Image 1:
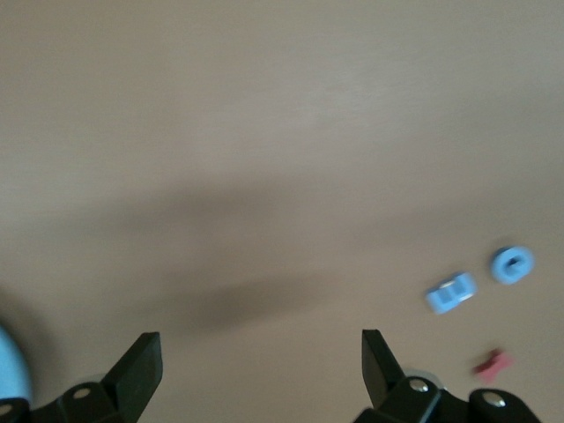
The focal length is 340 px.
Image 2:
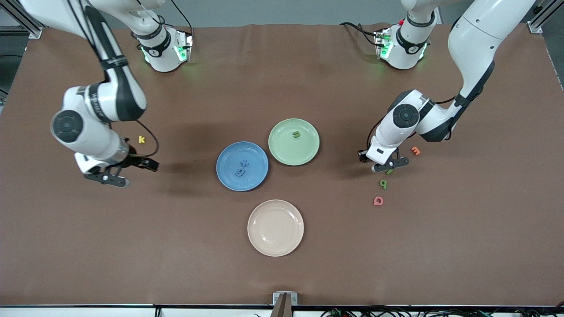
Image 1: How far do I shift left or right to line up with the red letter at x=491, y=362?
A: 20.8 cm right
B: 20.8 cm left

A: 20.8 cm right

